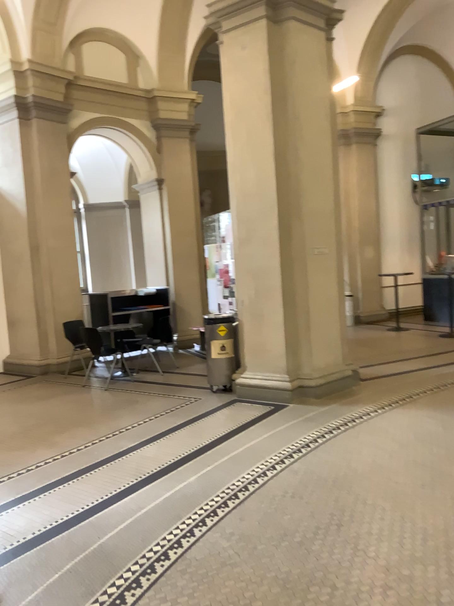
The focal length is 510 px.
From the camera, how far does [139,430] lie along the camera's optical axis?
4.70 meters

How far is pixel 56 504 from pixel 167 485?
730mm

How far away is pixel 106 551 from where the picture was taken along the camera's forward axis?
8.91 ft

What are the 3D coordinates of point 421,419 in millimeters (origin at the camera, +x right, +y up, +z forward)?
(1702, -1038, 4473)

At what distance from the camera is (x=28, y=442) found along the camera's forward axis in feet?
15.0

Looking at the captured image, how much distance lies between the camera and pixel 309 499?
10.3 ft

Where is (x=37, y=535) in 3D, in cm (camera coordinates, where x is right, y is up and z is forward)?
(-110, -135, 293)

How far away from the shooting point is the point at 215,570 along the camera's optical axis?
97.6 inches

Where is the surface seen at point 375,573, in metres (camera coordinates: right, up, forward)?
(0.70, -1.28, 2.38)

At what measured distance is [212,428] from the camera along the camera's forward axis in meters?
4.64

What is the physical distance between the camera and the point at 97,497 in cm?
338

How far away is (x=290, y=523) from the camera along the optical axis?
9.43 feet

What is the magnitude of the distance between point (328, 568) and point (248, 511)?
700 mm

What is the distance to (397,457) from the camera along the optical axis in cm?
370
